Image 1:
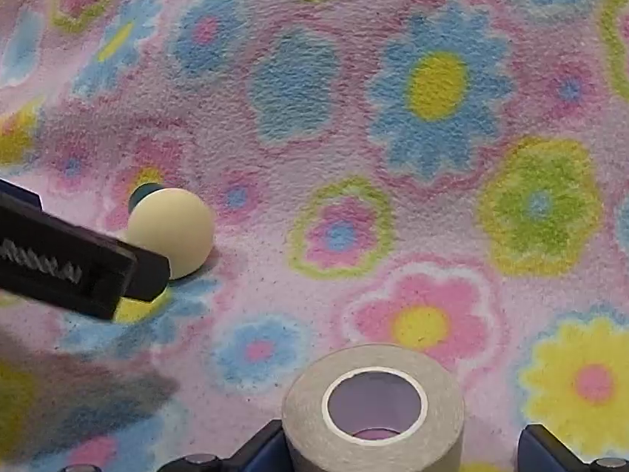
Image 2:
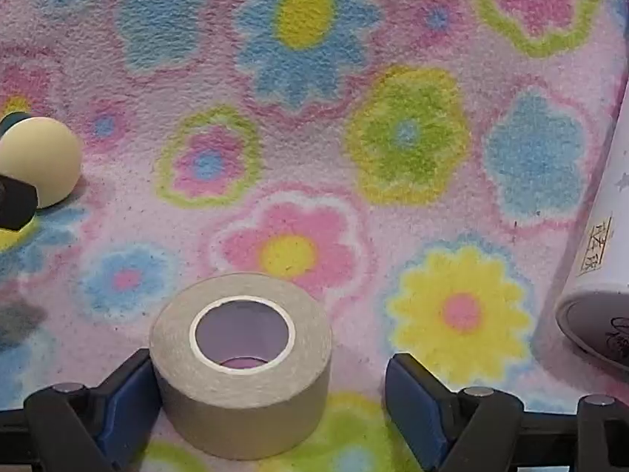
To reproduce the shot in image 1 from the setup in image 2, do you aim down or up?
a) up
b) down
a
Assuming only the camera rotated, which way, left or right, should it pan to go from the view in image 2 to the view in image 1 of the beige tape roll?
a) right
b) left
b
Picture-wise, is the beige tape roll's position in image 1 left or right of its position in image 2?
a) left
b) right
b
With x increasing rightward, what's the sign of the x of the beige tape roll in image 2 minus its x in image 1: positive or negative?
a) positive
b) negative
b
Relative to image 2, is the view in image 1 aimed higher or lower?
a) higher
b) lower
a
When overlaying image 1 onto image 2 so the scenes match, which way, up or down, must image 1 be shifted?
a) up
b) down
a
